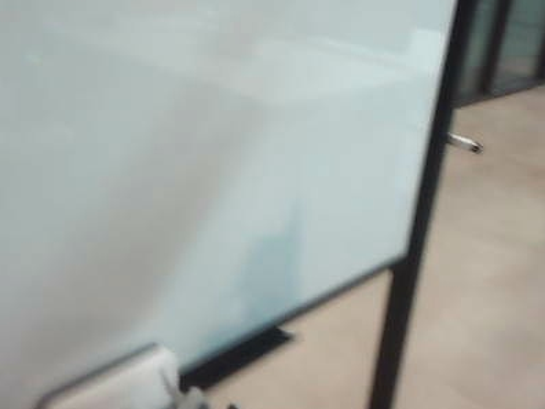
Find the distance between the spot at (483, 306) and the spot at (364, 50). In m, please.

1.612 meters

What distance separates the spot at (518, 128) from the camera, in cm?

410.0 centimeters

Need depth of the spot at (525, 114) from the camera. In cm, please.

443.1 centimeters

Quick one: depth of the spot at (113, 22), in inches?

17.5 inches

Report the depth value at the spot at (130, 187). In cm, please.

50.8 centimeters

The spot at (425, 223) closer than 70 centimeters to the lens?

no

